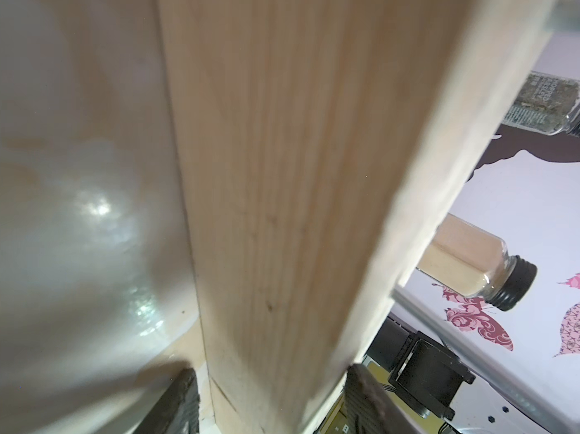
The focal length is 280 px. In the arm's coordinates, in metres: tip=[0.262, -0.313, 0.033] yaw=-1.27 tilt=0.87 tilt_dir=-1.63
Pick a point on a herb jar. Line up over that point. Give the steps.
Herb jar: at (555, 106)
Spot straight below the gripper: (268, 383)
Offset right in the image ≈ 0.418 m
Offset up in the image ≈ -0.013 m (measured parallel to the ground, though from here the point appears above the landing spot)
Image right, in the arm's axes = (cos(yaw), sin(yaw)) = (cos(-1.27), sin(-1.27)) = (0.296, -0.955)
Image up, in the arm's axes = (-sin(yaw), cos(yaw)) = (0.955, 0.296)
Move = offset right × image right + offset up × image up = 0.418 × (0.296, -0.955) + (-0.013) × (0.955, 0.296) = (0.111, -0.403) m
Target = tip + move = (0.262, -0.313) + (0.111, -0.403) = (0.373, -0.716) m
Distance to move = √(0.111² + (-0.403)²) = 0.418 m
Lined up before the move (within 0.02 m)? 0.418 ≥ 0.02, so no
